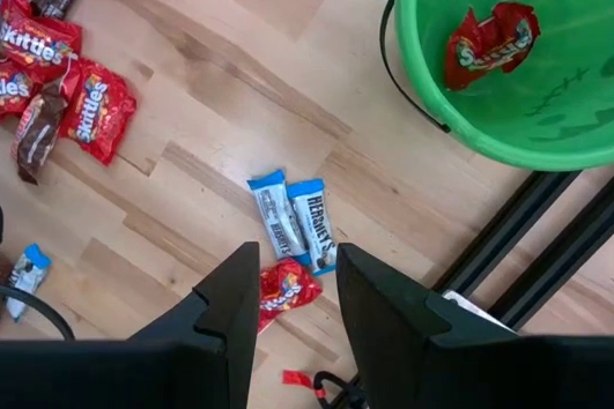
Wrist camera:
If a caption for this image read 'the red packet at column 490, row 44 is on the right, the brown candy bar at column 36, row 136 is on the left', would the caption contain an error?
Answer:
no
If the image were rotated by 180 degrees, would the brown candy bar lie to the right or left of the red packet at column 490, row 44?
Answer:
right
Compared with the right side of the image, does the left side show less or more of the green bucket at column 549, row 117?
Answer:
less
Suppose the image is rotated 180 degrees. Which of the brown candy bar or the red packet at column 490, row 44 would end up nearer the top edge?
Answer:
the brown candy bar
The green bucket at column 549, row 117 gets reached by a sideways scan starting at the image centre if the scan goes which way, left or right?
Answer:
right
